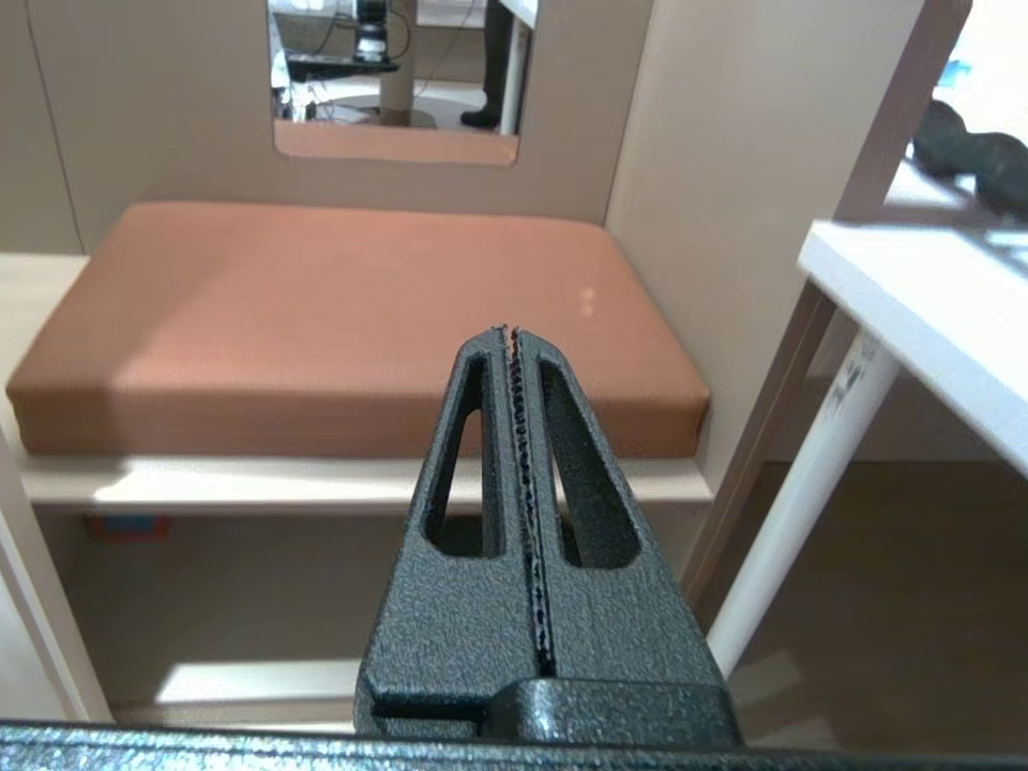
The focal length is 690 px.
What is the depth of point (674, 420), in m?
0.705
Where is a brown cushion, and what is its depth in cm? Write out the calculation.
Position in the image: (259, 328)
Opposite edges: (42, 327), (671, 333)
Apparent span = √((671 − 42)² + (333 − 327)²) = 629 px
Physical span ≈ 66.5 cm
Depth = focal length × physical span / apparent span = 690 × 66.5 / 629 = 72.9 cm
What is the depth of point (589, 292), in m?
0.839
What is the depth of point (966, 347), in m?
0.385
